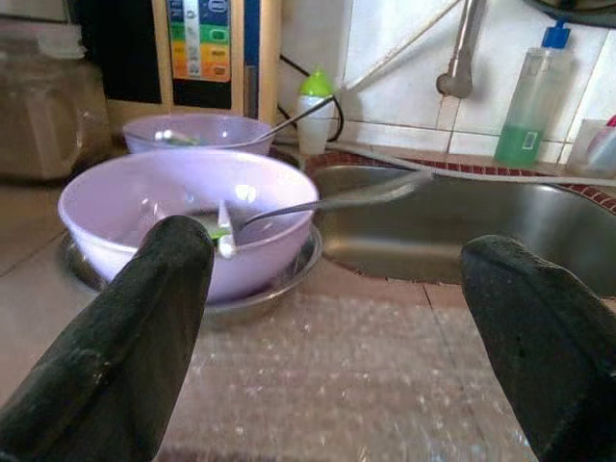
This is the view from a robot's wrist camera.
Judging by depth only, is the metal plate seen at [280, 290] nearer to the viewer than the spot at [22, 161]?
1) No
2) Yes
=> 2) Yes
